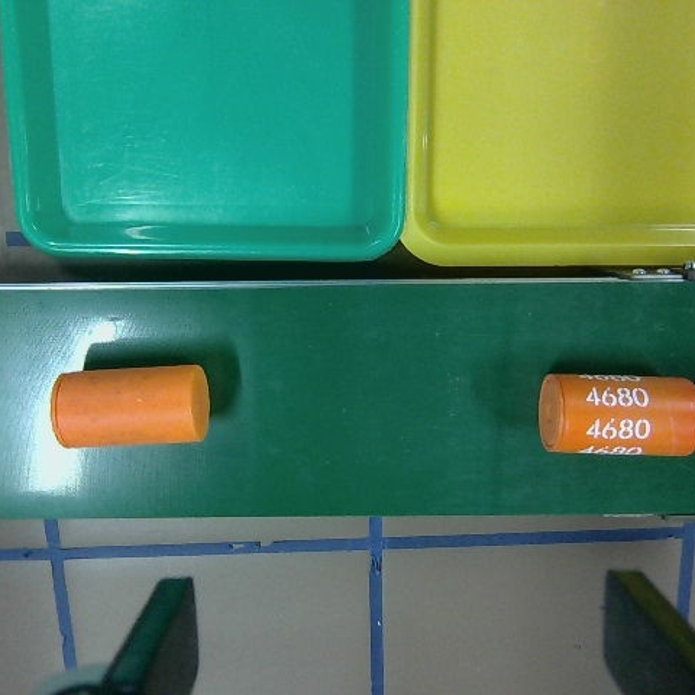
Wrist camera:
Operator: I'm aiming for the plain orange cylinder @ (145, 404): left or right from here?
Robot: left
